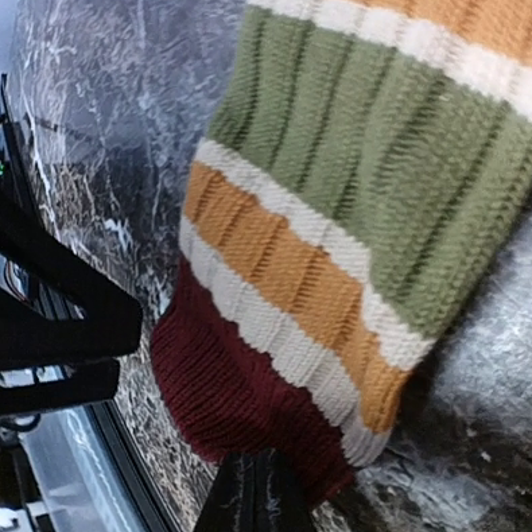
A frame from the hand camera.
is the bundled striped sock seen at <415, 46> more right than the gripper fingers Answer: Yes
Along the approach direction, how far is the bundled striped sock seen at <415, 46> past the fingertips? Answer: Around 0.7 centimeters
